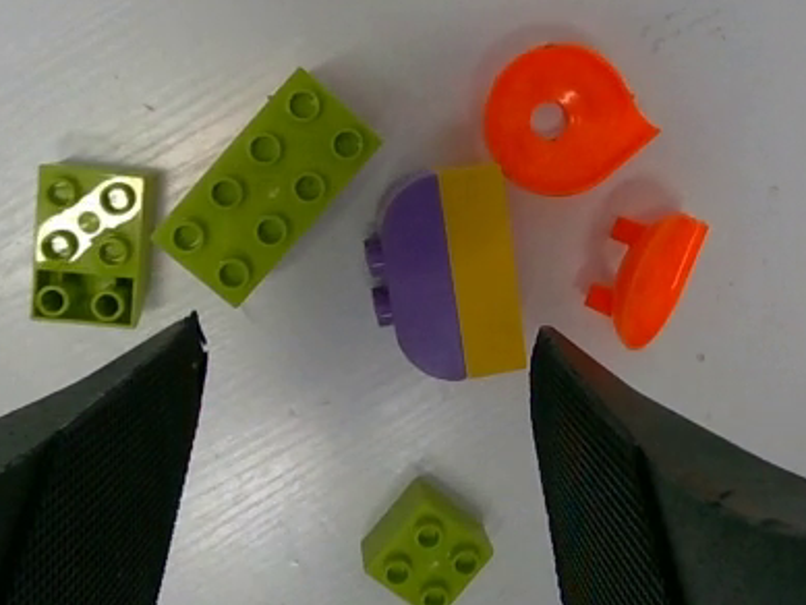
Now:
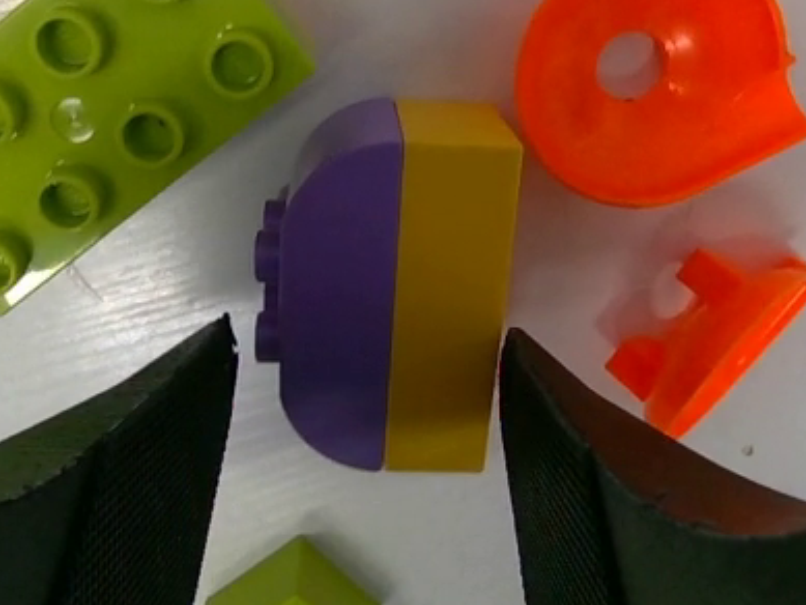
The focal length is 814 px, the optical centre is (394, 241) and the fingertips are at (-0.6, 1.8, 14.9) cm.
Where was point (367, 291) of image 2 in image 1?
[435, 265]
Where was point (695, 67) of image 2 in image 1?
[582, 112]
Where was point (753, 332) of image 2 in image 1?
[671, 263]
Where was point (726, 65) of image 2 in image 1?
[599, 107]
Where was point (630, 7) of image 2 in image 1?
[538, 88]
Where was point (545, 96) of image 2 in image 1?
[507, 144]
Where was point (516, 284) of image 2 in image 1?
[519, 257]
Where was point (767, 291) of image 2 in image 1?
[670, 234]
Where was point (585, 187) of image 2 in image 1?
[541, 190]
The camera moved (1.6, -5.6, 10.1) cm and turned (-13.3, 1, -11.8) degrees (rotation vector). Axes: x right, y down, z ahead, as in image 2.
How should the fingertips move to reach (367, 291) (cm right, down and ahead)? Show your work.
Match in image 1: (435, 265)
Lens distortion: small
With the camera's turn undone = (435, 265) rotated by (13.3, -1, 11.8) degrees = (435, 82)
Disparity in y = 82 - 291 = -209 px
Pixels from centre = 82 - 241 = -159 px
Depth = (focal length * move down - pixels from centre * move ahead) / disparity = (814 * (-5.6) - (-159) * 10.1) / (-209) = (-4558.4 - (-1605.9)) / (-209) = -2952.5 / (-209) = 14.1 cm
Right of the camera = (x - centre x) * depth / focal length = (367 - 394) * 14.1 / 814 = -0.5 cm
Down from the camera = (y - centre y) * depth / focal length = (291 - 241) * 14.1 / 814 = 0.9 cm
From the fingertips = (right, down, depth) - fingertips = (-0.5, 0.9, 14.1) - (-0.6, 1.8, 14.9) = (0.1, -0.9, -0.8) cm
Between the fingers? maybe
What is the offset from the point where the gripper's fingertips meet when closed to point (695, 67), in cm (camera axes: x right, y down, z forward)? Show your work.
Match in image 1: (582, 112)
Lens distortion: small
With the camera's turn undone = (582, 112) rotated by (13.3, -1, 11.8) degrees = (622, -47)
Disparity in y = -47 - 67 = -114 px
Pixels from centre = -47 - 241 = -288 px
Depth = (focal length * move down - pixels from centre * move ahead) / disparity = (814 * (-5.6) - (-288) * 10.1) / (-114) = (-4558.4 - (-2908.8)) / (-114) = -1649.6 / (-114) = 14.5 cm
Right of the camera = (x - centre x) * depth / focal length = (695 - 394) * 14.5 / 814 = 5.4 cm
Down from the camera = (y - centre y) * depth / focal length = (67 - 241) * 14.5 / 814 = -3.1 cm
From the fingertips = (right, down, depth) - fingertips = (5.4, -3.1, 14.5) - (-0.6, 1.8, 14.9) = (6.0, -4.9, -0.4) cm
Between the fingers? no
